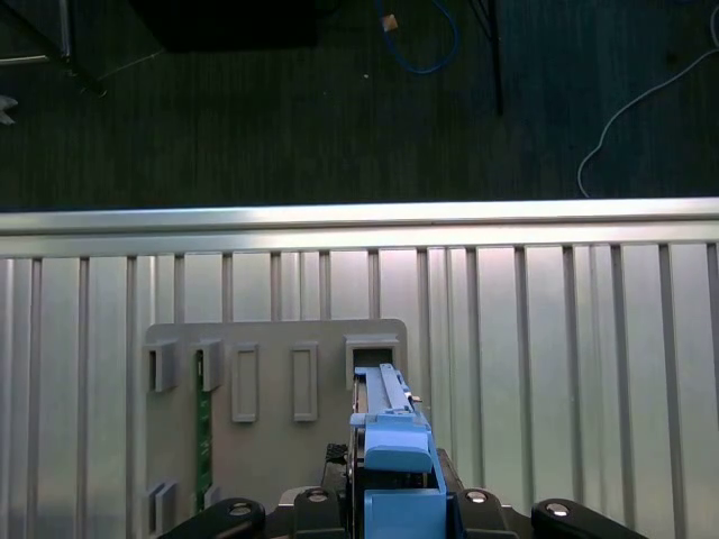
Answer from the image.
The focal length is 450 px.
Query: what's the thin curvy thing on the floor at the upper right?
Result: it's a pale cable or cord.
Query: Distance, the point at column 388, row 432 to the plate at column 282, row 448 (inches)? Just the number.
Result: 9.6
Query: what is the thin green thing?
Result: it looks like a circuit board standing on edge, maybe a memory stick.
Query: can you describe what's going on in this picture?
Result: a gripper with light blue and black parts reaches in from the bottom, over a grey fixture sitting on a grooved metal surface. the fixture has several raised slots, and a thin green board is standing in some of them. past the metal edge there's a dark floor with a few cables on it.
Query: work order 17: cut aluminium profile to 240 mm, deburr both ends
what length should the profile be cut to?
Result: it should be cut to 240 mm.
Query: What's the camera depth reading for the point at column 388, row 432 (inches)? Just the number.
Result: 5.0
